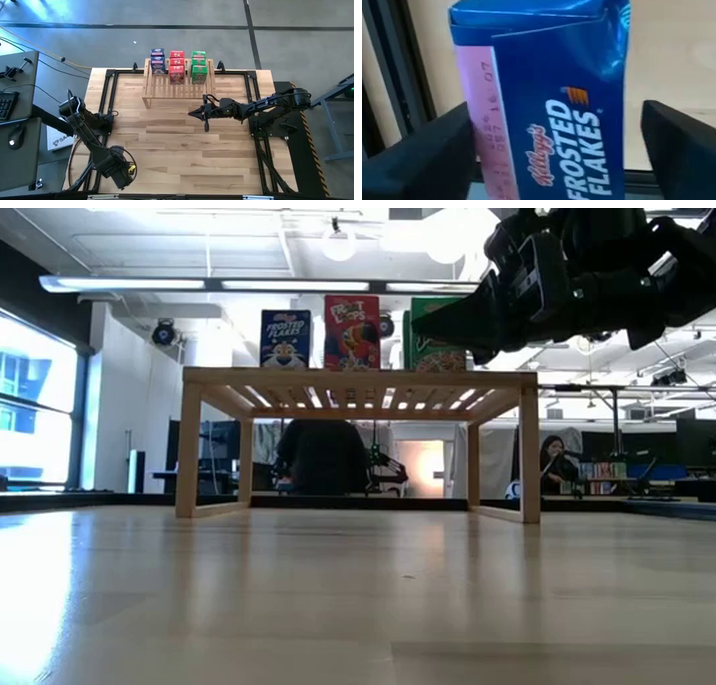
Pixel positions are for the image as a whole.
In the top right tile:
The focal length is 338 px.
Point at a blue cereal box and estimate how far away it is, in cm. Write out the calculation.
Location: (549, 80)
Edges: (463, 91), (623, 91)
Apparent span = 623 − 463 = 160 px
Actual span ≈ 3.9 cm
Depth = focal length × actual span / apparent span = 338 × 3.9 / 160 = 8.2 cm
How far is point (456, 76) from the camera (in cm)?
23.7
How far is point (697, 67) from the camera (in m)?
0.203
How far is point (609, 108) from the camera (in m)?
0.078
